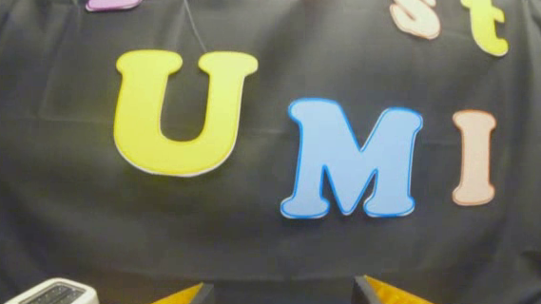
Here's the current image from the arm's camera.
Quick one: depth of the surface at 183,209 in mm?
689
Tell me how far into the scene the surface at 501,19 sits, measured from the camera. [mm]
760
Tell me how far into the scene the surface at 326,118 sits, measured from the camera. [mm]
742
